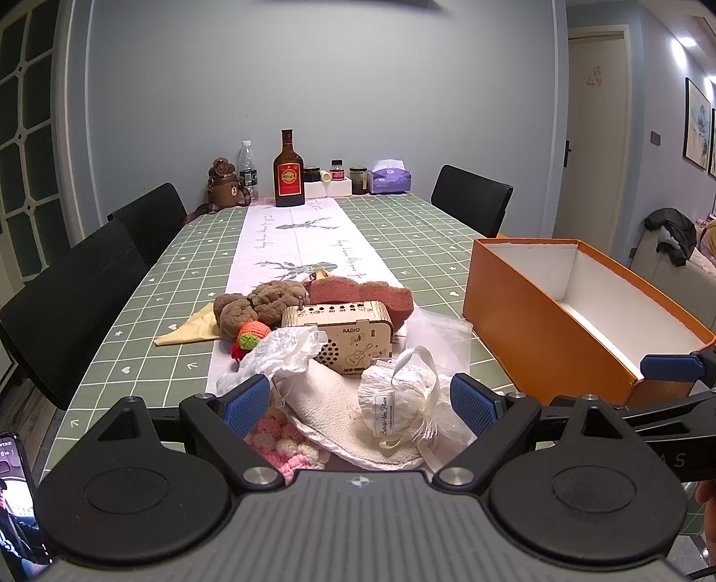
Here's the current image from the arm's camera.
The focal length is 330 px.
**Question:** distance from camera to pixel column 574, row 237 (mm)?
**Answer:** ~2477 millimeters

**Question:** Distance between pixel column 168, row 317 and pixel column 574, row 237 please
I need it in mm.
**Answer:** ~3024 millimeters

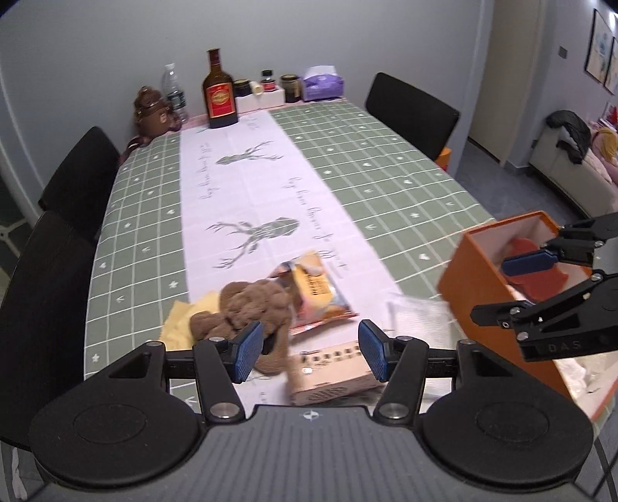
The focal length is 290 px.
**Question:** distance from camera to pixel column 236, row 42 (mm)?
**Answer:** ~749 millimeters

**Question:** Distance between pixel column 141, row 161 and pixel column 170, row 60 please
I need it in mm.
**Answer:** ~376 millimeters

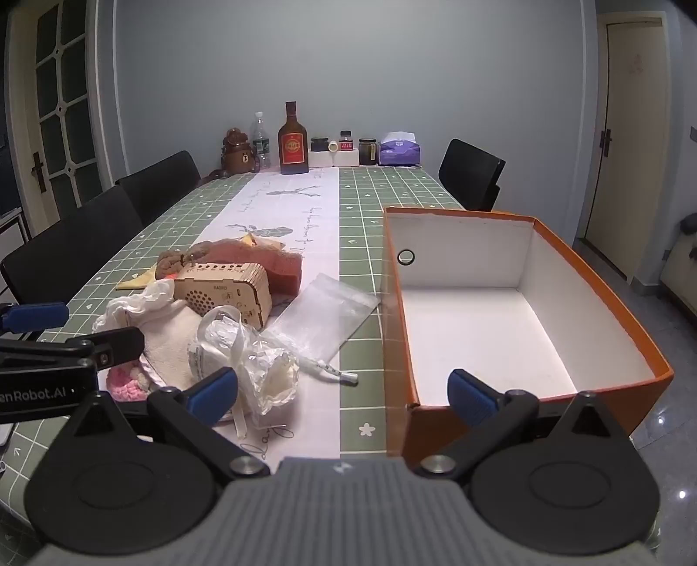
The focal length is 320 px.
**Question:** distance from camera to pixel column 551, row 152 (mm)?
**Answer:** ~1162 millimeters

**Question:** Distance between pixel column 321, row 404 and pixel column 416, row 220 please
I need it in mm.
**Answer:** ~252 millimeters

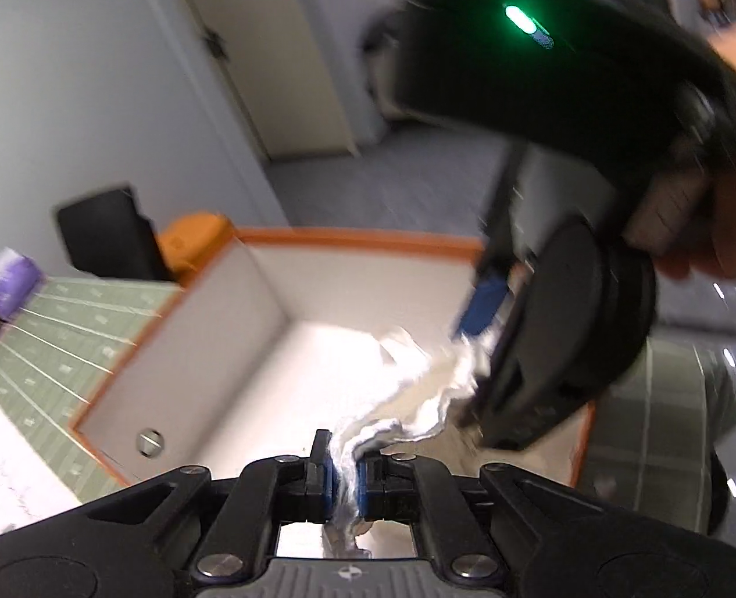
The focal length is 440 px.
**Question:** distance from camera to pixel column 560, row 168 (mm)?
**Answer:** ~118 millimeters

**Question:** Distance between pixel column 636, row 447 and pixel column 215, row 226 please
I need it in mm.
**Answer:** ~1059 millimeters

